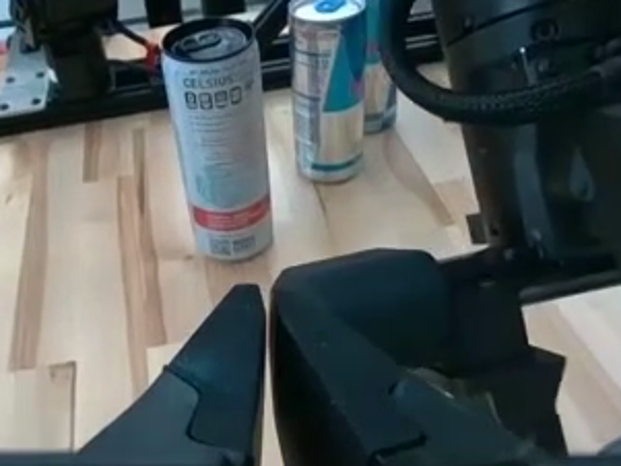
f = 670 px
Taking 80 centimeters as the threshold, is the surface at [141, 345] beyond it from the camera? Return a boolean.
false
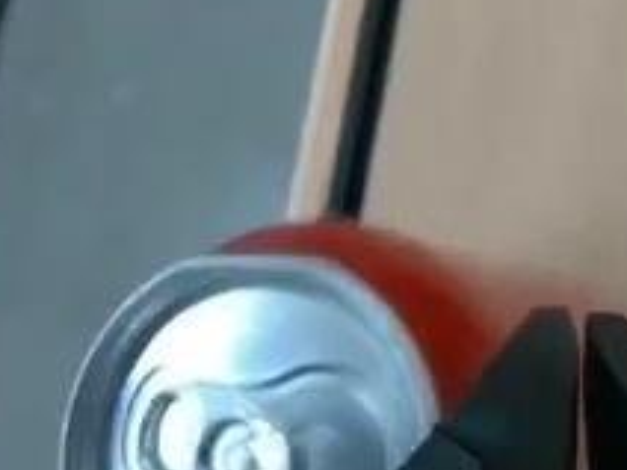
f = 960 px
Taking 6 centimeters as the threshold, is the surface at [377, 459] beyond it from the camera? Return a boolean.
true
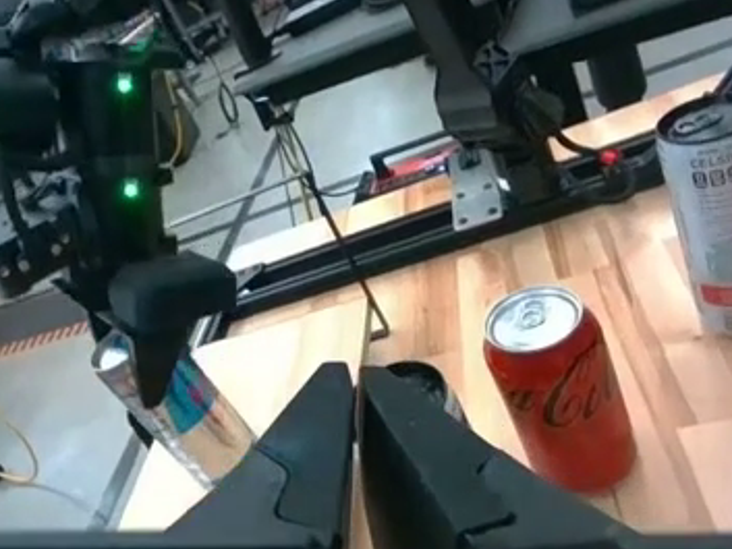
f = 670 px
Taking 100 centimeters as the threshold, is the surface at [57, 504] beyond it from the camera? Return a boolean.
true
